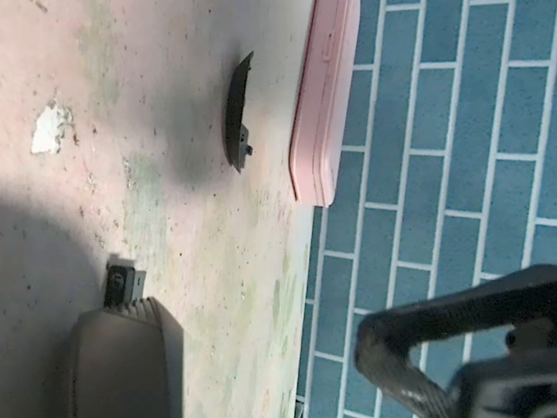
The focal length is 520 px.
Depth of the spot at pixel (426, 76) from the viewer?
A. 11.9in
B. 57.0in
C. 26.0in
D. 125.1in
C

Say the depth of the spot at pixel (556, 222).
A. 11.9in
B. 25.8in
B

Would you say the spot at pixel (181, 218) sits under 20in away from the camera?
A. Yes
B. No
A

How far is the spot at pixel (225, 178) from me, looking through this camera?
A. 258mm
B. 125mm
A

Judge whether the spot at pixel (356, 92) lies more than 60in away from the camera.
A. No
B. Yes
A

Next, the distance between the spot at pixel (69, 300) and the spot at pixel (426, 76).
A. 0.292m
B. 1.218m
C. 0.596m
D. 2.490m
C

